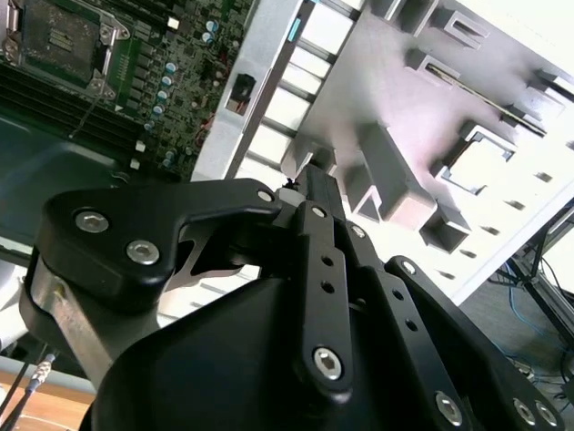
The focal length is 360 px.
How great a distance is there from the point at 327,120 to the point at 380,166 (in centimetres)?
8.1

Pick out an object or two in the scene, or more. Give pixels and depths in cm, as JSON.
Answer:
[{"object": "open black cpu socket", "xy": [55, 36], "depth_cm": 29.7}]

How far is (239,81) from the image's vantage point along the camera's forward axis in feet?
0.57

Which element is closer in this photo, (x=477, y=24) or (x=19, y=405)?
(x=477, y=24)

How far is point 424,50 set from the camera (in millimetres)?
314

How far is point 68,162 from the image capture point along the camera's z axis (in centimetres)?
32.8

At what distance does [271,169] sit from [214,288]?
7.48 inches

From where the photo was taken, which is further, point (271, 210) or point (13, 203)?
point (13, 203)

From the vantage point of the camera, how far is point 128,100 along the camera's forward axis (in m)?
0.32

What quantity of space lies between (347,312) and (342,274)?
1.4 centimetres

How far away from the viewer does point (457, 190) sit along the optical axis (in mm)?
389

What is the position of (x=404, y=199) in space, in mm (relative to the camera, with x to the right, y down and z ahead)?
(76, -11, 236)

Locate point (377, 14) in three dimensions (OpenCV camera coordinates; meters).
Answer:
(0.074, -0.164, 0.291)

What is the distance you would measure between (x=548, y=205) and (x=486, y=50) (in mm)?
204

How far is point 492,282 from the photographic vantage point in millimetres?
1548

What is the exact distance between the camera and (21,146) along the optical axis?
313 mm

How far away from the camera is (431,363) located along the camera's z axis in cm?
7.5

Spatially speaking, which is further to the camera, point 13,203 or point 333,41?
point 333,41
